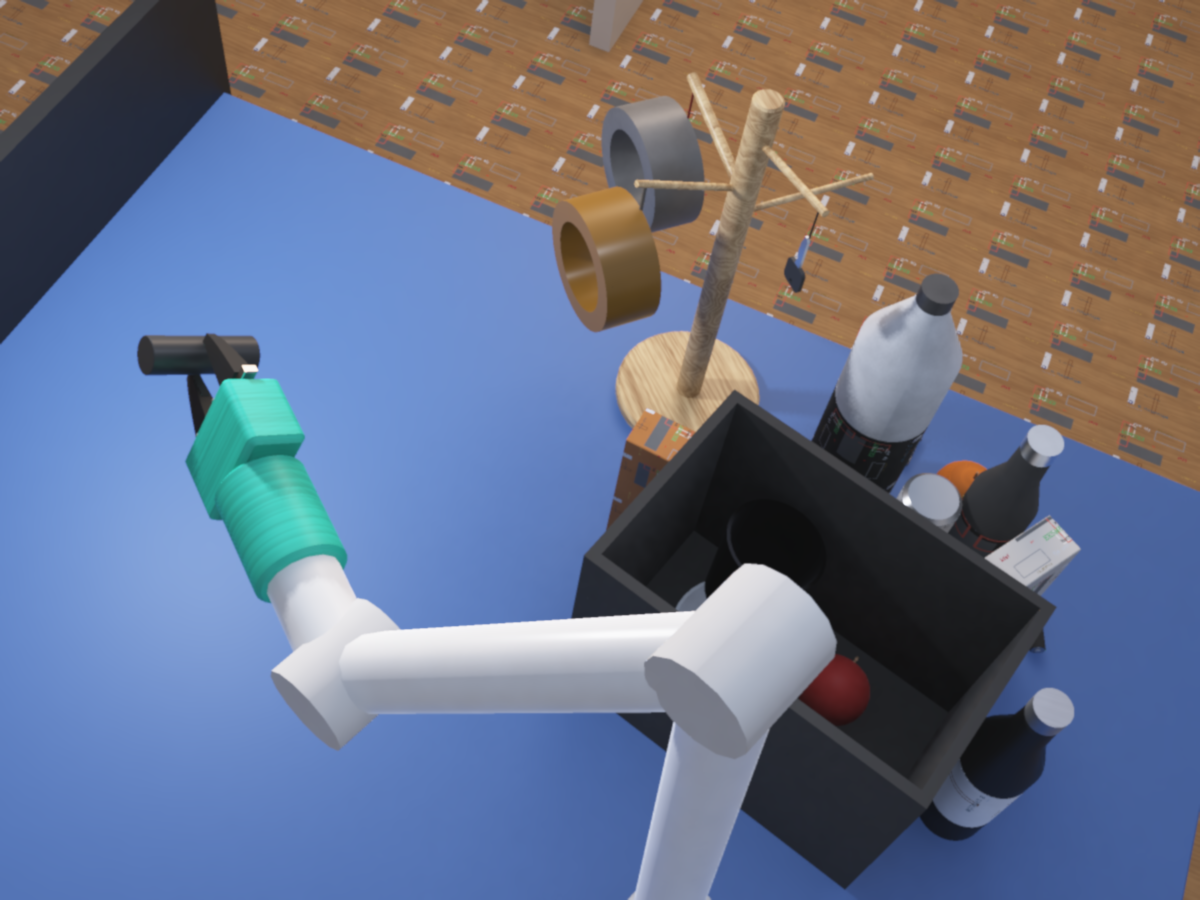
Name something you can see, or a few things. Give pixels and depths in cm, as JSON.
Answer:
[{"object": "cylinder", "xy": [188, 354], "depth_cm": 88.8}]

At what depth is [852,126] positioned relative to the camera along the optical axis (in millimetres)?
2702

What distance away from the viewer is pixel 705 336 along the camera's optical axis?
125.5cm

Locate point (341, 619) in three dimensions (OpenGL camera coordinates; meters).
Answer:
(-0.150, -0.098, -0.783)

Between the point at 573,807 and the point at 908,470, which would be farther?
the point at 908,470

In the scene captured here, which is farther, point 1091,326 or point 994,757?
point 1091,326

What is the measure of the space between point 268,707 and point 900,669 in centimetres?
55.3

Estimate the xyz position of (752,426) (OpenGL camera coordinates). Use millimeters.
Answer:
(124, 19, -1100)

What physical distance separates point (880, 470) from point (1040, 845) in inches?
13.64

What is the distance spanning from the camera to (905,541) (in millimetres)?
1072

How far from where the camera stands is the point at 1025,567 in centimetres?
109.7

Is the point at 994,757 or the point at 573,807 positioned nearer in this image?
the point at 994,757

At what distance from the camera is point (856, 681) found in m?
1.144

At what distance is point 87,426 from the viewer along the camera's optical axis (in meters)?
1.270

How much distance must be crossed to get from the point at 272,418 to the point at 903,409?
0.537m

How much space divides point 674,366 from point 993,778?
1.713 feet

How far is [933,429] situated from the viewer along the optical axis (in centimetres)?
136.8

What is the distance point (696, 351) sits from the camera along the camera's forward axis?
1.276 m
